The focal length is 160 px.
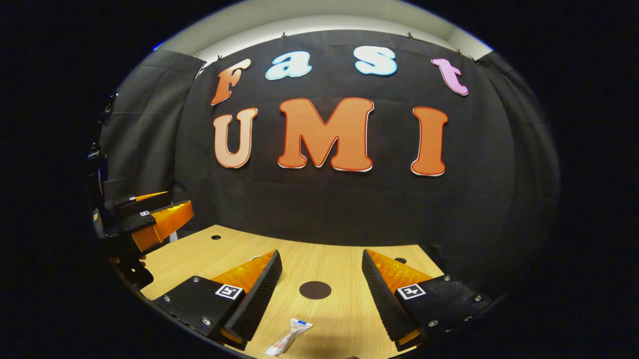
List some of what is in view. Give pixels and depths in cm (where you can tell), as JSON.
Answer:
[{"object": "dark round coaster", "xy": [315, 289], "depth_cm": 35.5}, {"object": "black cloth wall", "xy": [349, 209], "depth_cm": 58.9}, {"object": "white toothpaste tube", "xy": [288, 337]}]

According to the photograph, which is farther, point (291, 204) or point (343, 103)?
point (291, 204)

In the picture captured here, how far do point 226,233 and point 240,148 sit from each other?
1.590 ft

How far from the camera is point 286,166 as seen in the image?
23.69 inches

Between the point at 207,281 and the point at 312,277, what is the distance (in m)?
0.433

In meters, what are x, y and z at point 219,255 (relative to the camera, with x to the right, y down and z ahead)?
(-0.399, 0.314, 0.468)

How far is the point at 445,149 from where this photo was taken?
453 millimetres

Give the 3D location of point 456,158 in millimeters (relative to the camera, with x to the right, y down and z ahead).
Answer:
(526, -116, 447)

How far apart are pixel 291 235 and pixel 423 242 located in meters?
0.596

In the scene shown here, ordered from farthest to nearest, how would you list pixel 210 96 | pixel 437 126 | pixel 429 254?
pixel 210 96 > pixel 429 254 > pixel 437 126

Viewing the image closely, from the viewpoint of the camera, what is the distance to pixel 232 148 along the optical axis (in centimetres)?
64.3

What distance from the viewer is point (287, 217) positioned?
652mm

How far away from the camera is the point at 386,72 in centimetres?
44.0

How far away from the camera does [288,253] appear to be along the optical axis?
0.557 metres

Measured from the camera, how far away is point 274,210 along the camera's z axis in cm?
65.8

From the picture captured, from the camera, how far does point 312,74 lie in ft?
1.648

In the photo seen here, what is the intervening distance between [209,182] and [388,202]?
887 millimetres

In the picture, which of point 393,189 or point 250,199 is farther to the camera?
point 250,199
